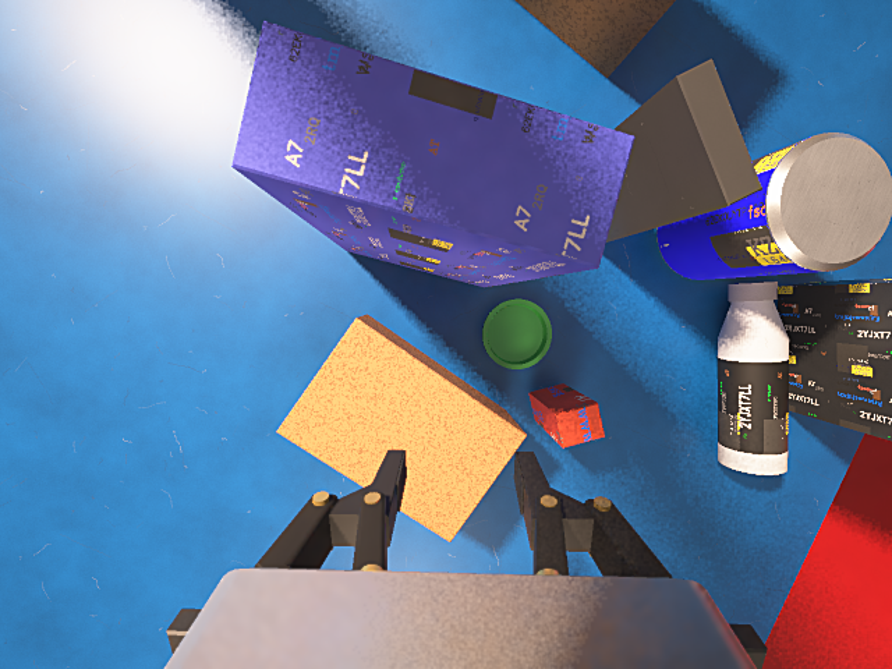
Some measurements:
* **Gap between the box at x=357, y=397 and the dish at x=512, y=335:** 2.6 centimeters
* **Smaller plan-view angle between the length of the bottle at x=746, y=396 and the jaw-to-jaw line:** 86°
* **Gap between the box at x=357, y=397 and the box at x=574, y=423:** 2.1 centimeters
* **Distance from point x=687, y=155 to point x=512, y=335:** 16.7 centimeters
